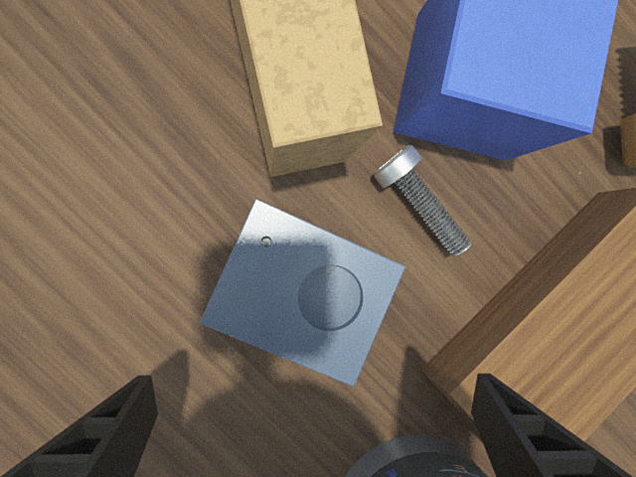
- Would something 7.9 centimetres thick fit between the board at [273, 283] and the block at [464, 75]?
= No.
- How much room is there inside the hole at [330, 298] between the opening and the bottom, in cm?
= 0.5
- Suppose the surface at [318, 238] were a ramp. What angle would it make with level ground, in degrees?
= 0
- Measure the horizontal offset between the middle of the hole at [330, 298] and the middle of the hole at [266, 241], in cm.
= 3.2
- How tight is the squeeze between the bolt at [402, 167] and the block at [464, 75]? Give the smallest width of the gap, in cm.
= 0.6
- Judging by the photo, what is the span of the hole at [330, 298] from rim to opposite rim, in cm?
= 2.5
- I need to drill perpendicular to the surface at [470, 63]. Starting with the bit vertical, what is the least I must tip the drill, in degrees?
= 0
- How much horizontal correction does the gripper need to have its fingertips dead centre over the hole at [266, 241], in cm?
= 4.3
